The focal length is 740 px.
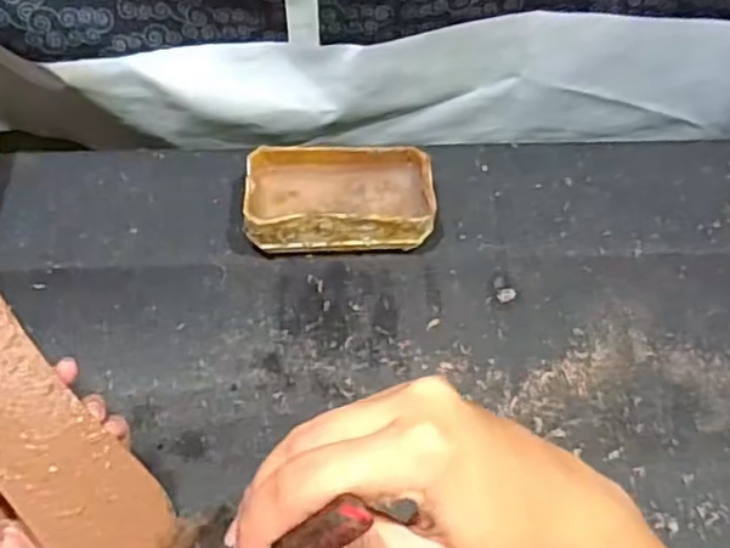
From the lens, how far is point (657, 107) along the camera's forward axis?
810 millimetres

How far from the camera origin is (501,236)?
0.52m

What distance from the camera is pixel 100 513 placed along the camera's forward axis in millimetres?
342

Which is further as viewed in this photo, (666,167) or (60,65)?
(60,65)

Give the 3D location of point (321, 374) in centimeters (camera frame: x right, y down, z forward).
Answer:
(-3.0, 6.5, 50.4)

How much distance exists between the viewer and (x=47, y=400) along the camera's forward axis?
33.6 centimetres

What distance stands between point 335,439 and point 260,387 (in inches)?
10.35

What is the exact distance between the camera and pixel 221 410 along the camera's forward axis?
48.9 cm

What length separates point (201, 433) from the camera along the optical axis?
1.561 feet

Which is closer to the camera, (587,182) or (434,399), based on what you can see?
(434,399)

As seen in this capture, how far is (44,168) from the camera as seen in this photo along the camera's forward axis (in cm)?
53.4

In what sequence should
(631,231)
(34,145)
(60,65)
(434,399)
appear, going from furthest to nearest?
(34,145)
(60,65)
(631,231)
(434,399)

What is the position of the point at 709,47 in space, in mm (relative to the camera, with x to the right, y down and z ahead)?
(345, -229, 734)

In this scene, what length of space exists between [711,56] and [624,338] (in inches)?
15.07

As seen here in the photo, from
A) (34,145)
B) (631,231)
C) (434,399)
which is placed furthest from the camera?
(34,145)

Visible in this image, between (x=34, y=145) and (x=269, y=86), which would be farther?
(x=34, y=145)

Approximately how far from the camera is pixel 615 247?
1.729 feet

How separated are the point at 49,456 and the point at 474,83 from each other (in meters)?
0.58

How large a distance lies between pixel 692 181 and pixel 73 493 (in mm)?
464

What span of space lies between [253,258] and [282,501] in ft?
0.95

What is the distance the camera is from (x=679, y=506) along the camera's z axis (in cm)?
44.3

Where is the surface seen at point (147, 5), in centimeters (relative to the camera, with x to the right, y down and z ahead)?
(-19.4, -24.1, 63.2)

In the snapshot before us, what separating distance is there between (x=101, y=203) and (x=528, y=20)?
0.44 meters
